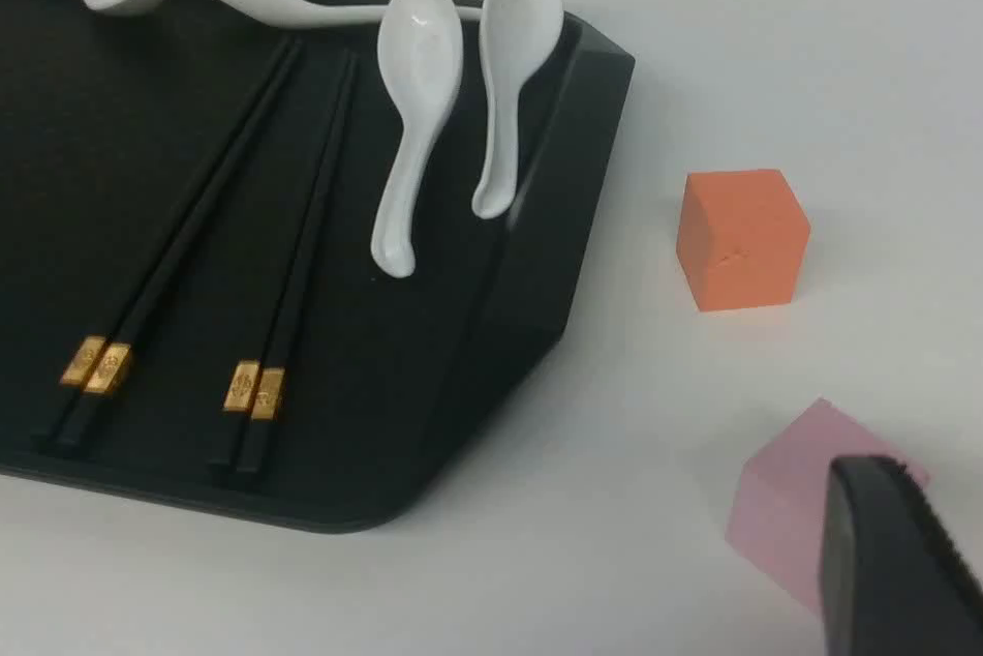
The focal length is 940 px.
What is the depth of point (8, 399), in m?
0.286
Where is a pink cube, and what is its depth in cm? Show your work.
Pixel: (786, 501)
Endpoints: (765, 572), (848, 416)
Size in pixels = sqrt((848 - 765)**2 + (572 - 416)**2) = 177 px
Physical size ~ 4.9 cm
Depth = focal length * physical size / size in pixels = 940 * 4.9 / 177 = 26.0 cm
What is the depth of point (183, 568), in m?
0.253
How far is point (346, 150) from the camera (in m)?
0.377
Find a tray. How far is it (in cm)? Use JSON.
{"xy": [1, 171], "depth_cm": 36.0}
